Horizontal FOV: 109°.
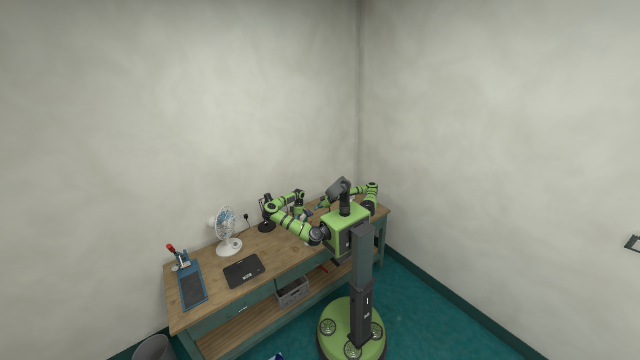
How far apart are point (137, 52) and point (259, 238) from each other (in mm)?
1501

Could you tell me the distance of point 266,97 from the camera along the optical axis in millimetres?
1827

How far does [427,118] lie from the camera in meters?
1.829

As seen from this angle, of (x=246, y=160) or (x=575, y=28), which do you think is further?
(x=246, y=160)

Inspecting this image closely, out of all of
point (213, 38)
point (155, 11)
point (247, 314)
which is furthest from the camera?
point (247, 314)

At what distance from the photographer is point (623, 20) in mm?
974

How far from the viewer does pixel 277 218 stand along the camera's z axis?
4.367ft

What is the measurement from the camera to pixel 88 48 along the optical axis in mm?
1206

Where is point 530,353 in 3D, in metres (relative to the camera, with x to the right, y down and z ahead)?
(1.582, 1.304, 1.736)

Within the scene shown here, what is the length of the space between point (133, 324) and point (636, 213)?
10.747 ft

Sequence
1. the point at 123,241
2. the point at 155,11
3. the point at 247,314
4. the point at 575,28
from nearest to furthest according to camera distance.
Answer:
the point at 575,28 < the point at 155,11 < the point at 123,241 < the point at 247,314

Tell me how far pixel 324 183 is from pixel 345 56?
1.249 metres

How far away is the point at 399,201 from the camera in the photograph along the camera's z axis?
2360 mm

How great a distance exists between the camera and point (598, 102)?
109.8 centimetres

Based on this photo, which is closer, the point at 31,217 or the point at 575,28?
the point at 575,28

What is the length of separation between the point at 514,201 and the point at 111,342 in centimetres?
314.1

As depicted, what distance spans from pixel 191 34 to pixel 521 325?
306.4 cm

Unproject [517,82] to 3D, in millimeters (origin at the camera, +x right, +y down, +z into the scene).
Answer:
(1125, -555, 1316)

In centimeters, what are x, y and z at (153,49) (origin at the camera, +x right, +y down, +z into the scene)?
(-97.3, -76.3, 135.0)

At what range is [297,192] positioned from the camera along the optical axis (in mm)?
1565

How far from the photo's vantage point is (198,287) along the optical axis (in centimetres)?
157.8

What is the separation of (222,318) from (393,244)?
6.150 ft
